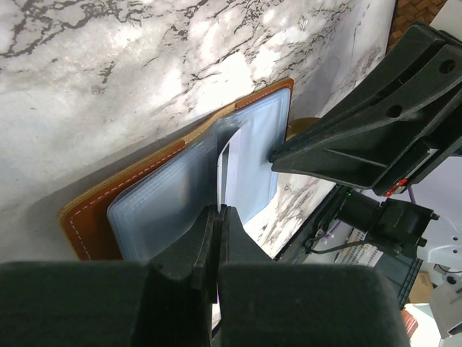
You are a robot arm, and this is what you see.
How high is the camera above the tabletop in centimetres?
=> 9.3cm
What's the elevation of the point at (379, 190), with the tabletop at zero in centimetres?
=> 7.8cm
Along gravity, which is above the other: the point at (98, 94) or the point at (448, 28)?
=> The point at (448, 28)
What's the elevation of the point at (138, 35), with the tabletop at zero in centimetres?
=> 0.0cm
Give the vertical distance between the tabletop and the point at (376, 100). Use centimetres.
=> 5.3cm
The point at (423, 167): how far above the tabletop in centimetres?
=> 9.5cm
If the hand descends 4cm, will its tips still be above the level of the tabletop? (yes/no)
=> No
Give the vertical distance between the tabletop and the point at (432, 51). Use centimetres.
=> 6.9cm
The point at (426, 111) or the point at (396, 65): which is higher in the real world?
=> The point at (426, 111)
